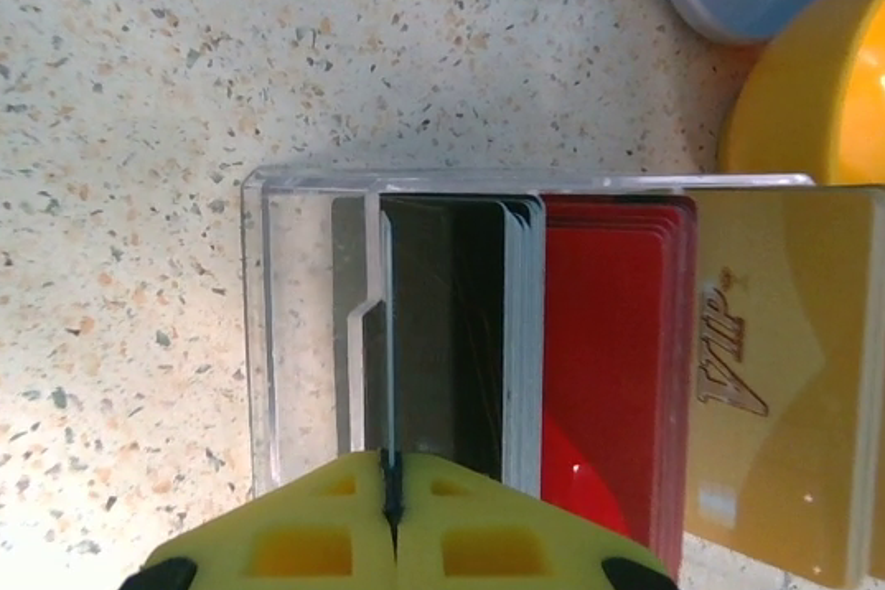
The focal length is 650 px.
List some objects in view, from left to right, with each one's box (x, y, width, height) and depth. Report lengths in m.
black card: [381, 196, 125, 284]; 0.126 m
red plastic card: [542, 196, 153, 376]; 0.136 m

